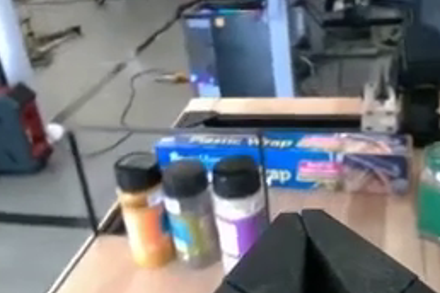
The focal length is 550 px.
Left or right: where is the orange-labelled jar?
left

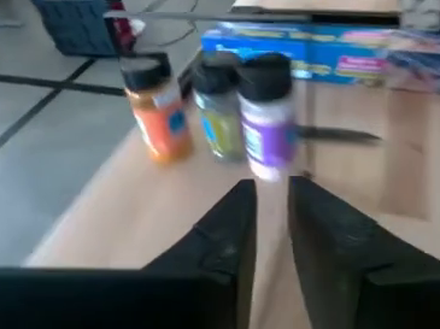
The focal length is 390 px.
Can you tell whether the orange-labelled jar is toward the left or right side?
left

